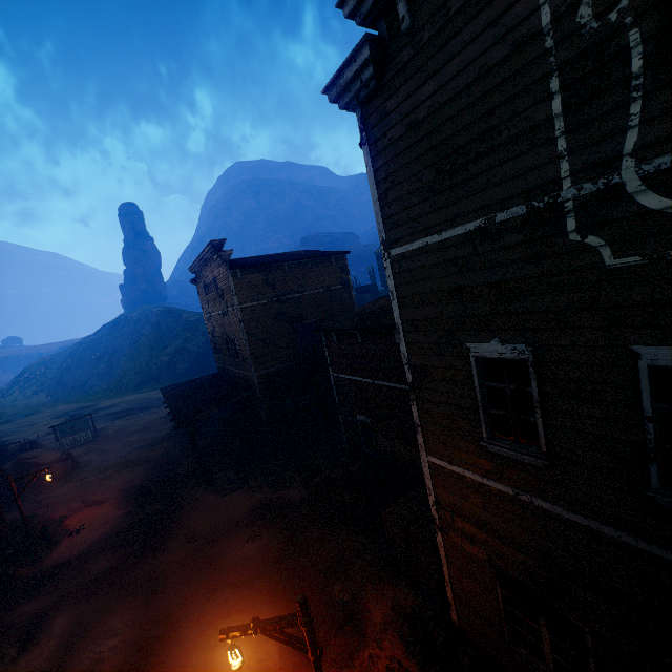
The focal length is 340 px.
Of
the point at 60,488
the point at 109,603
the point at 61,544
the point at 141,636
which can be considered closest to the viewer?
the point at 141,636

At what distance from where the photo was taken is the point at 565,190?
361cm

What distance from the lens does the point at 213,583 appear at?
36.8 ft

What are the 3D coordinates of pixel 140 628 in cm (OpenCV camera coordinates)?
(-587, 877, 1008)

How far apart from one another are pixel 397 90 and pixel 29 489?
3104 centimetres

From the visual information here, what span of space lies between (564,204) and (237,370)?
2083 cm

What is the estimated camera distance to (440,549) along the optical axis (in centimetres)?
694

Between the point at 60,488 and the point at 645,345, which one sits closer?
the point at 645,345

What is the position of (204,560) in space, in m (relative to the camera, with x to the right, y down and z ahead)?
(-4.86, 8.27, 12.39)

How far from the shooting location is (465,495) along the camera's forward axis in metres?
5.99

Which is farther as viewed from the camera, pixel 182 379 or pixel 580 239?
pixel 182 379

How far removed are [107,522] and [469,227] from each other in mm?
20528

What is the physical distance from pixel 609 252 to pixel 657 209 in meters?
0.50

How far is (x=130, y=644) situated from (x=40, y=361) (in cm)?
9051

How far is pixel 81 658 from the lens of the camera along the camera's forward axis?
9.48 meters

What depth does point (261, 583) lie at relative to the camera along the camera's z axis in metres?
10.8

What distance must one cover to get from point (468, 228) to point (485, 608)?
6.84 metres

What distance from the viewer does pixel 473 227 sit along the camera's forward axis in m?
4.61

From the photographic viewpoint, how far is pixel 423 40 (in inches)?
180

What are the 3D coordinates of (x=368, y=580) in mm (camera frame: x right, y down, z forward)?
(961, 7322, 10078)

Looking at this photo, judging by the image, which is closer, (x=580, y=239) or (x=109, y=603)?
(x=580, y=239)

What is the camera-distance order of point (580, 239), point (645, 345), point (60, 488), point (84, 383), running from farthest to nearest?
point (84, 383), point (60, 488), point (580, 239), point (645, 345)

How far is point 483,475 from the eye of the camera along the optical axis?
5535 millimetres
